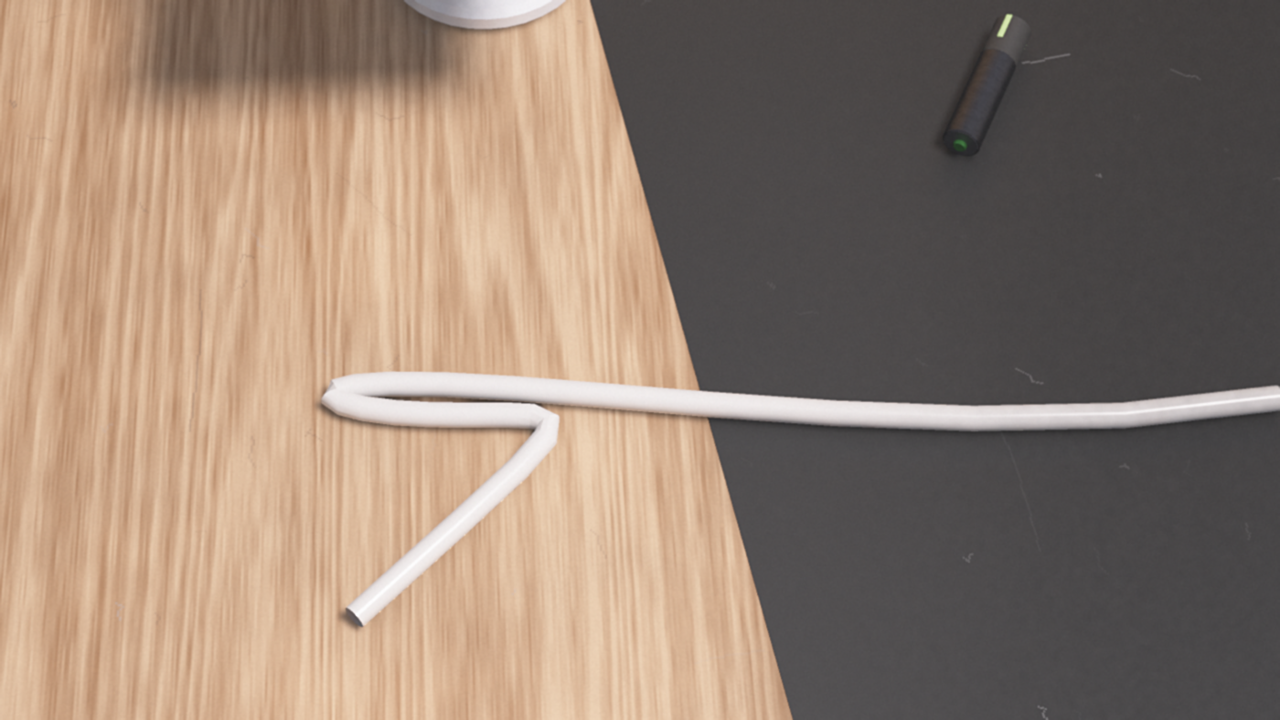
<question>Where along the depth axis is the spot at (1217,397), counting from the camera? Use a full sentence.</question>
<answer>The z-distance from the camera to the spot at (1217,397) is 60.5 centimeters.</answer>
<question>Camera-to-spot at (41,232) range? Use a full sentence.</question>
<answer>The spot at (41,232) sits 64.6 centimeters from the camera.</answer>
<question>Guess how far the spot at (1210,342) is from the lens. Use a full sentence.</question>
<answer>As far as I can tell, the spot at (1210,342) is 62.2 centimeters from the camera.</answer>
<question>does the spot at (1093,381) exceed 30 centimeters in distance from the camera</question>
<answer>yes</answer>
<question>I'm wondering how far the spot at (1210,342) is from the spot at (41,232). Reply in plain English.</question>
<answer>Straight-line distance, the spot at (41,232) to the spot at (1210,342): 30.6 centimeters.</answer>
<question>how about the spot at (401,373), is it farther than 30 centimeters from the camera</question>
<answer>yes</answer>
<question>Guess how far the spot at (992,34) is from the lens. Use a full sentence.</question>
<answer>Measured from the camera, the spot at (992,34) is 66.7 centimeters away.</answer>
